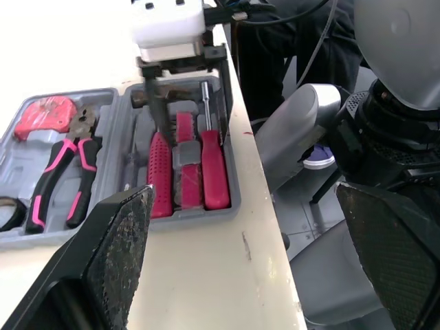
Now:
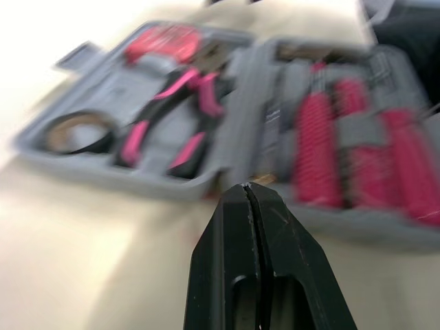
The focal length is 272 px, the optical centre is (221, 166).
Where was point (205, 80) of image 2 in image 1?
[79, 146]
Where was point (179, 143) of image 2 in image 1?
[69, 201]
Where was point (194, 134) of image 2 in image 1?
[78, 191]
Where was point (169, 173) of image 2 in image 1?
[65, 224]
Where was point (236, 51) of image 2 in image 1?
[102, 108]
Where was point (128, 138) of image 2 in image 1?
[31, 210]
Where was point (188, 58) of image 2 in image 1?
[66, 127]
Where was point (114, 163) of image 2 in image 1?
[25, 231]
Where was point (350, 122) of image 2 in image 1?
[179, 151]
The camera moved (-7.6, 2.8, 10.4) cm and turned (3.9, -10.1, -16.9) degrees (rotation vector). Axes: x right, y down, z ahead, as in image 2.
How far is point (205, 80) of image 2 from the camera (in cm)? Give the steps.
Same point in image 1: (79, 146)
Lens distortion: small
With the camera's turn undone = (79, 146) rotated by (-3.9, 10.1, 16.9) degrees = (144, 134)
Shift in x = 144 − 205 = -61 px
Pixels from centre = 144 − 221 = -77 px
Depth = (focal length × move right − pixels from centre × move ahead) ÷ shift = (272 × (-7.6) − (-77) × 10.4) ÷ (-61) = (-2067.2 − (-800.8)) ÷ (-61) = -1266.4 ÷ (-61) = 20.8 cm
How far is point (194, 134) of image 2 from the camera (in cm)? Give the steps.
Same point in image 1: (78, 191)
Lens distortion: small
With the camera's turn undone = (78, 191) rotated by (-3.9, 10.1, 16.9) degrees = (130, 174)
Shift in x = 130 − 194 = -64 px
Pixels from centre = 130 − 221 = -91 px
Depth = (focal length × move right − pixels from centre × move ahead) ÷ shift = (272 × (-7.6) − (-91) × 10.4) ÷ (-64) = (-2067.2 − (-946.4)) ÷ (-64) = -1120.8 ÷ (-64) = 17.5 cm
